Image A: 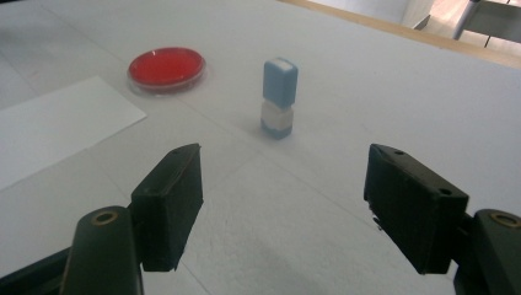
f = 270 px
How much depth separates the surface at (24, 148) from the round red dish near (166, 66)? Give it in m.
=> 0.068m
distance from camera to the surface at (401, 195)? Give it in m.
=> 0.079m
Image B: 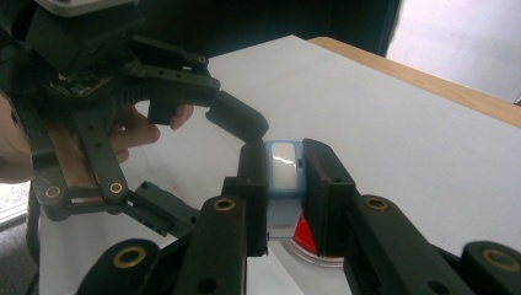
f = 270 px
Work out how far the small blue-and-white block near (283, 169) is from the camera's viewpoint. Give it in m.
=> 0.092m
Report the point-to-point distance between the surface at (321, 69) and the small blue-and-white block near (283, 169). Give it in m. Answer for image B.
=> 0.411m
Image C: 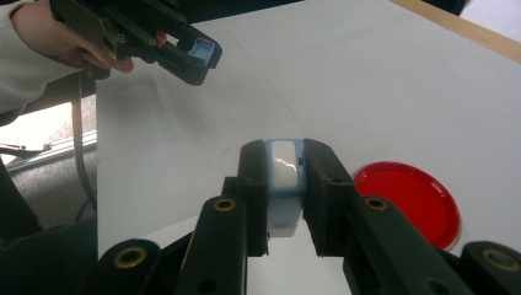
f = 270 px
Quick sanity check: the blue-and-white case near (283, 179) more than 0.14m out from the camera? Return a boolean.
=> false
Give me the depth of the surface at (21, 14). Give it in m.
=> 0.233m
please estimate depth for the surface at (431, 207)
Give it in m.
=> 0.195m
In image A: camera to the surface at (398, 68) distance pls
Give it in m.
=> 0.305m
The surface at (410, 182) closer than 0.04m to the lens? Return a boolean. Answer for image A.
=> false
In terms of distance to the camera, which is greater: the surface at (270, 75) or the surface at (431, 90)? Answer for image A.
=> the surface at (431, 90)
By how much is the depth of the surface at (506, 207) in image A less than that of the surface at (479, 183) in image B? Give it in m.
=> 0.081m
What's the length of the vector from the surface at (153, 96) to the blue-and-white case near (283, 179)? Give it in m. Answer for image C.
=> 0.281m
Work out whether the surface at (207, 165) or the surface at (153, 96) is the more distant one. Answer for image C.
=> the surface at (153, 96)
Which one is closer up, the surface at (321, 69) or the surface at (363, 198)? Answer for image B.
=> the surface at (363, 198)
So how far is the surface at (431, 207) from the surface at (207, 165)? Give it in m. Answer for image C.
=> 0.185m
